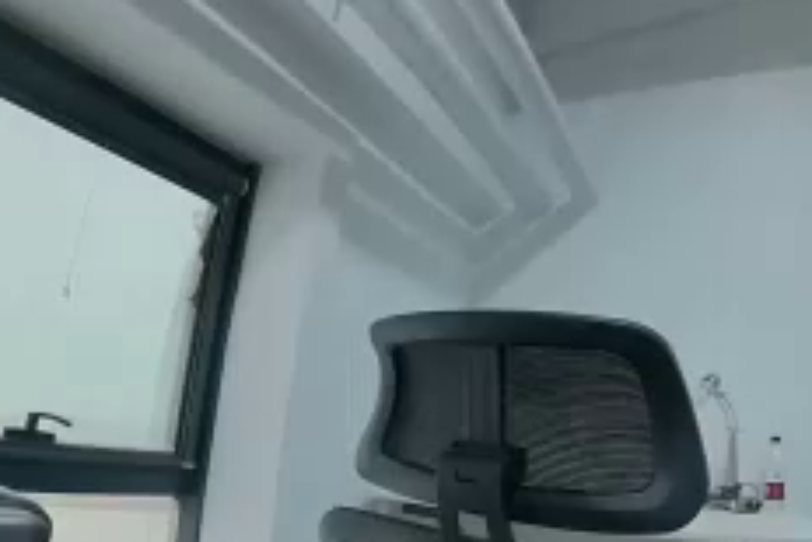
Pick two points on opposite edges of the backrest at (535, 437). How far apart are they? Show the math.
Real size ≈ 17.3 cm
Edge pixels: (526, 524), (549, 315)
Size in pixels = √((549 − 526)² + (524 − 315)²) = 210 px
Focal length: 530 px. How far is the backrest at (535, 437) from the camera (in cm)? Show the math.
Depth = focal length × real size ÷ size in pixels = 530 × 17.3 ÷ 210 = 43.7 cm
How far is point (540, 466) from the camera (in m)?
0.432
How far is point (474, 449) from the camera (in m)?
0.439
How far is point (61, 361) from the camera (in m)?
1.106
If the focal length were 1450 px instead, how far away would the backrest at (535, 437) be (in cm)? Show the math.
Depth = focal length × real size ÷ size in pixels = 1450 × 17.3 ÷ 210 = 119.5 cm
